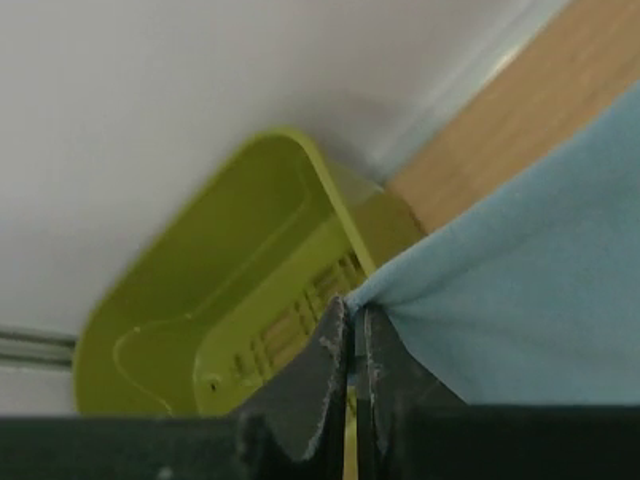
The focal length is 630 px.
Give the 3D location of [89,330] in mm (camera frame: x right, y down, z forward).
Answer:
(-236, 94, 666)

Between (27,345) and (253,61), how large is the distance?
370mm

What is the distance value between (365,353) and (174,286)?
584 millimetres

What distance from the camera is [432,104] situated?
639 mm

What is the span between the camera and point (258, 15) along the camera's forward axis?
49.8 cm

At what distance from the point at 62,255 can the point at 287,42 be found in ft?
0.954

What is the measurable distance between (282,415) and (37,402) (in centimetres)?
63.2

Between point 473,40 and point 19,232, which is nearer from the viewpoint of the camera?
point 19,232

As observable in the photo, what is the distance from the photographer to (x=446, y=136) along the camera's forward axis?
2.022 ft

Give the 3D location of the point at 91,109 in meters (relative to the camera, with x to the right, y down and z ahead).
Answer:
(-0.178, -0.102, 0.502)

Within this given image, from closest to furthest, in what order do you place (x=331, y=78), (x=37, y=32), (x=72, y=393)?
(x=37, y=32)
(x=331, y=78)
(x=72, y=393)

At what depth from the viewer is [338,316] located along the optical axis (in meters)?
0.133

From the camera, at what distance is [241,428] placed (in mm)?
34

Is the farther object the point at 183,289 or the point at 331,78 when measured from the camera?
the point at 183,289

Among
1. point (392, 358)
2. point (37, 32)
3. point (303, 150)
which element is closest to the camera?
point (392, 358)

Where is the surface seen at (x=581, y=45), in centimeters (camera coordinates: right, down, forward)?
(23.6, -17.6, 54.4)

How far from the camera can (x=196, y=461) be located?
0.033 metres

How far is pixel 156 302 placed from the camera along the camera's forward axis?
0.682 meters

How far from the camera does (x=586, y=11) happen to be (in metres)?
0.548

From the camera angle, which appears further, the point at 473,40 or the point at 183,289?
the point at 183,289

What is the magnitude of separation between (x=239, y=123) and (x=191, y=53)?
0.088m

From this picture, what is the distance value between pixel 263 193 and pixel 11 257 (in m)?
0.231

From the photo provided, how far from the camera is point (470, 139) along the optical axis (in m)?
0.597
